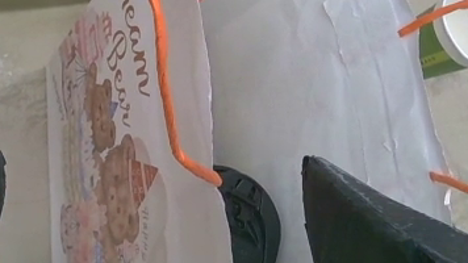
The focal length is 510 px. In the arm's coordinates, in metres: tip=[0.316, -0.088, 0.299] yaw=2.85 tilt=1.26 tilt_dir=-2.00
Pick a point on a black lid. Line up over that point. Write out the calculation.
Black lid: pixel (251, 211)
Going straight down, the gripper lands at: (14, 242)
Gap right in the image ≈ 0.126 m
Gap up in the image ≈ 0.013 m
Image right, in the arm's axes = (cos(yaw), sin(yaw)) = (cos(2.85), sin(2.85)) = (-0.958, 0.287)
Image up, in the arm's axes = (-sin(yaw), cos(yaw)) = (-0.287, -0.958)
Move = gap right × image right + gap up × image up = 0.126 × (-0.958, 0.287) + 0.013 × (-0.287, -0.958) = (-0.124, 0.024) m
Target = tip + move = (0.316, -0.088) + (-0.124, 0.024) = (0.192, -0.064) m
Length of the move = √((-0.124)² + 0.024²) = 0.126 m
Lined up already (within 0.02 m)? 0.126 ≥ 0.02, so no
